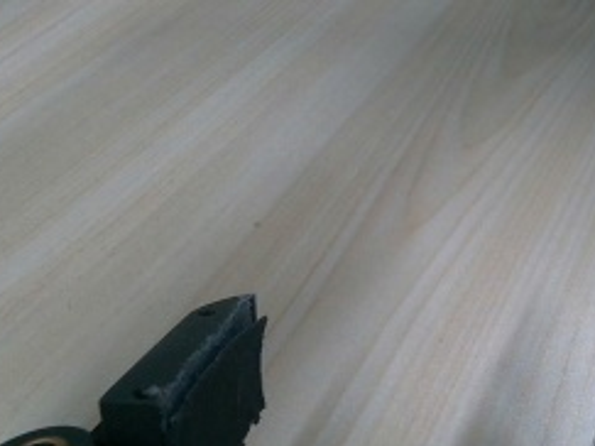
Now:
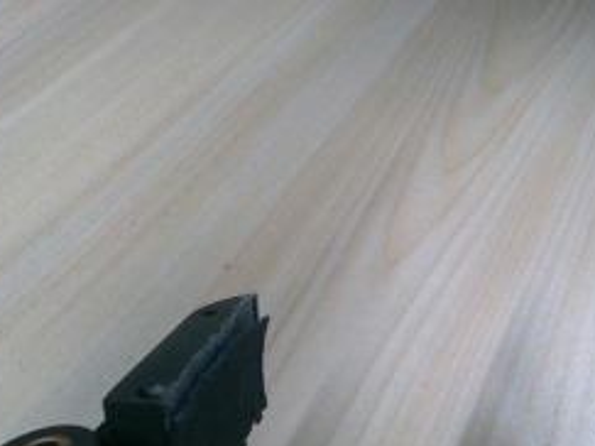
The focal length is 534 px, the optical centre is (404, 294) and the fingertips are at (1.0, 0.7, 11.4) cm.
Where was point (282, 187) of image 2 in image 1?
[309, 157]
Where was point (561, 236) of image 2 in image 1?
[574, 211]
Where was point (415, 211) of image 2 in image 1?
[434, 182]
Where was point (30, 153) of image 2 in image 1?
[56, 134]
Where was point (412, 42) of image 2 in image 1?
[438, 27]
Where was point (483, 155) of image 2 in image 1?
[502, 132]
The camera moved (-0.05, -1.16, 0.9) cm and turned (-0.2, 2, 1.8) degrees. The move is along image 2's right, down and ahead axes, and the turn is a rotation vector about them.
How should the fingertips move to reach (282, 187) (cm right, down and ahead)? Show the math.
Same point in image 1: (309, 157)
Lens distortion: small
With the camera's turn undone = (309, 157) rotated by (0.2, -2, -1.8) degrees = (285, 157)
Disparity in y = 157 - 187 = -30 px
Pixels from centre = 157 - 294 = -137 px
Depth = (focal length * move down - pixels from centre * move ahead) / disparity = (534 * (-1.16) - (-137) * 0.9) / (-30) = (-619.44 - (-123.3)) / (-30) = -496.14 / (-30) = 16.5 cm
Right of the camera = (x - centre x) * depth / focal length = (282 - 404) * 16.5 / 534 = -3.8 cm
Down from the camera = (y - centre y) * depth / focal length = (187 - 294) * 16.5 / 534 = -3.3 cm
Offset = (right, down, depth) - fingertips = (-3.8, -3.3, 16.5) - (1.0, 0.7, 11.4) = (-4.8, -4.0, 5.1) cm
Between the fingers? no
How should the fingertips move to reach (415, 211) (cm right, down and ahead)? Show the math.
Same point in image 1: (434, 182)
Lens distortion: small
With the camera's turn undone = (434, 182) rotated by (0.2, -2, -1.8) degrees = (412, 180)
Disparity in y = 180 - 211 = -31 px
Pixels from centre = 180 - 294 = -114 px
Depth = (focal length * move down - pixels from centre * move ahead) / disparity = (534 * (-1.16) - (-114) * 0.9) / (-31) = (-619.44 - (-102.6)) / (-31) = -516.84 / (-31) = 16.7 cm
Right of the camera = (x - centre x) * depth / focal length = (415 - 404) * 16.7 / 534 = 0.3 cm
Down from the camera = (y - centre y) * depth / focal length = (211 - 294) * 16.7 / 534 = -2.6 cm
Offset = (right, down, depth) - fingertips = (0.3, -2.6, 16.7) - (1.0, 0.7, 11.4) = (-0.7, -3.3, 5.3) cm
Between the fingers? no
